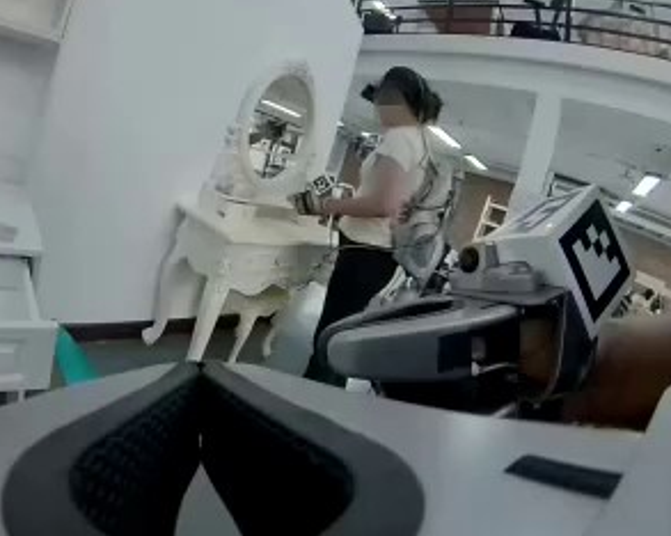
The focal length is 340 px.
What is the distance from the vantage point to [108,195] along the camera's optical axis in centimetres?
115.8

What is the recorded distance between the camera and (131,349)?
1.51 m

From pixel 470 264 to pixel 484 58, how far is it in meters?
4.00

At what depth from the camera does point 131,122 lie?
1.10 m

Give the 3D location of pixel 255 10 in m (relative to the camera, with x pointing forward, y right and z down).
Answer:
(1.322, -0.289, -1.194)

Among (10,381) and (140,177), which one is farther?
(140,177)

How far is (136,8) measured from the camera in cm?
89.7

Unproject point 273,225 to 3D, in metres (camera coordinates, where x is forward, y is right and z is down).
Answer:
(1.664, -0.289, -0.200)

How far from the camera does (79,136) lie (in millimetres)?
951

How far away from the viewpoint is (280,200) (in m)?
1.85

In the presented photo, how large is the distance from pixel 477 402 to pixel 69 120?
4.407ft

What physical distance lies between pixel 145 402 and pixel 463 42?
4.30 m

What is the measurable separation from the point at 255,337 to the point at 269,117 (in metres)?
1.31

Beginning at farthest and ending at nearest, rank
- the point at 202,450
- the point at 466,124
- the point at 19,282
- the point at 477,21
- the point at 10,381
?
the point at 466,124
the point at 477,21
the point at 19,282
the point at 10,381
the point at 202,450

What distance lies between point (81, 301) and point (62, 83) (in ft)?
3.13

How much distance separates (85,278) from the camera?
123.2 cm

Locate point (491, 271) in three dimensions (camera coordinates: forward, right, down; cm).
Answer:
(23.6, 10.0, 0.4)

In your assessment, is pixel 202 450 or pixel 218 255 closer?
pixel 202 450

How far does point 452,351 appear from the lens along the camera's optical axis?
7.68 inches

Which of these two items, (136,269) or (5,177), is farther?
(136,269)

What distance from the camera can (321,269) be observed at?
1798 millimetres

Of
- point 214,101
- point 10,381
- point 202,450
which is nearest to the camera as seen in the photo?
point 202,450

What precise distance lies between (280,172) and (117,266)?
1.03 m
